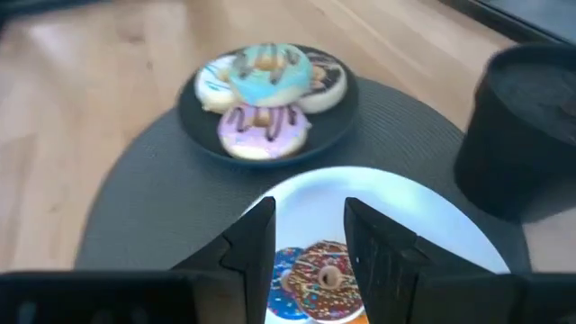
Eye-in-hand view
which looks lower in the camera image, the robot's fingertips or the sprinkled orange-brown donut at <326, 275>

the sprinkled orange-brown donut at <326, 275>

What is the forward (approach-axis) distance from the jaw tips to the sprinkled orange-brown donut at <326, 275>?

roughly 4.9 centimeters

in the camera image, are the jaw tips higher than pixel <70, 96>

no

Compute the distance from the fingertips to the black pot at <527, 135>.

roughly 15.4 centimeters

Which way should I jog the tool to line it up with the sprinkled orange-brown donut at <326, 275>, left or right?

right

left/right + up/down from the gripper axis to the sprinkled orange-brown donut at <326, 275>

right 1.3 centimeters, down 7.5 centimeters

